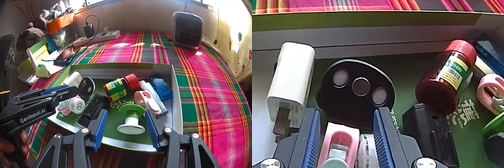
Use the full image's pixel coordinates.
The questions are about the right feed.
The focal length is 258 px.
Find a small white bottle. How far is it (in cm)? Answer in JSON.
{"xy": [368, 158], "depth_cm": 12.1}
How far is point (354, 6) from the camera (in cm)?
24.1
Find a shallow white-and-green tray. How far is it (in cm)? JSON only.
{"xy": [366, 20], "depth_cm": 18.7}
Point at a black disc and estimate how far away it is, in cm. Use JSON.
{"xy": [358, 91], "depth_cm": 14.8}
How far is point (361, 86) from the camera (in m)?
0.149
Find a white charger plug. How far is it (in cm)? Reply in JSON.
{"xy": [291, 83], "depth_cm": 13.4}
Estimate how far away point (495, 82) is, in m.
0.173
